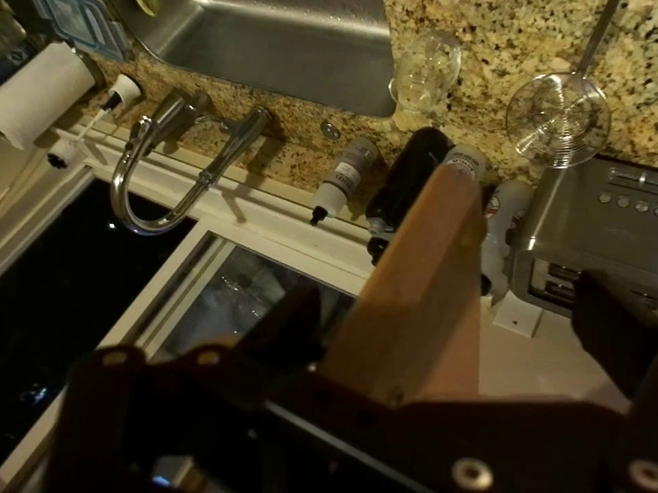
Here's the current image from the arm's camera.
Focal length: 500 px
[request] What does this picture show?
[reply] A robot gripper's view of a kitchen counter by a window, with a metal sink, a faucet, bottles, a paper towel roll and a toaster.
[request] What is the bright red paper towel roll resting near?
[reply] The roll is white, not red.
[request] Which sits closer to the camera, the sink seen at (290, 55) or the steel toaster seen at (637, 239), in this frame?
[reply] the steel toaster
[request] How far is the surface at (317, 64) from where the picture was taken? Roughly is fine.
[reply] 1125 millimetres
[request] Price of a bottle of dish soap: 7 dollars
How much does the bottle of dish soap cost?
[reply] The bottle of dish soap costs 7 dollars.
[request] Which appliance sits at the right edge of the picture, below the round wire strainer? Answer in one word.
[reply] Toaster
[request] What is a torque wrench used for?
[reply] A torque wrench is used to tighten bolts or nuts to a specific torque.
